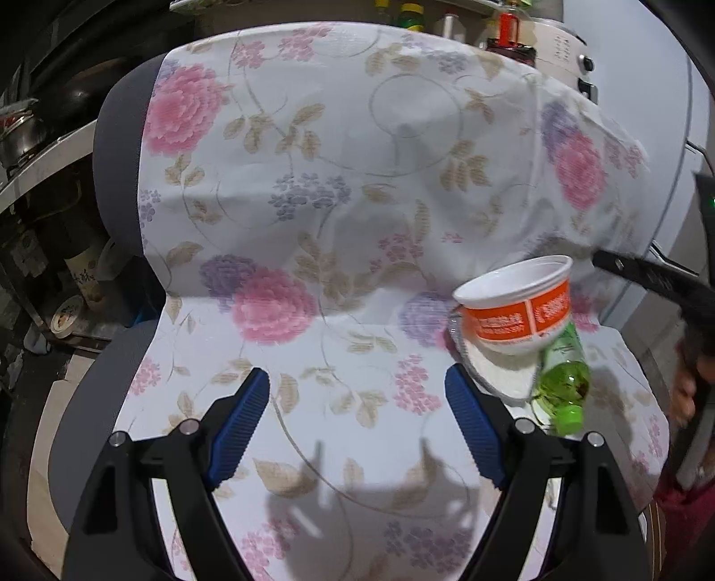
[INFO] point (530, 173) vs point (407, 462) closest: Point (407, 462).
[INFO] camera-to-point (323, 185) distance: 24.1 cm.
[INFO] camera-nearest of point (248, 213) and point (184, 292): Point (248, 213).
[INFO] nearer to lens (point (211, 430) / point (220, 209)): Point (211, 430).
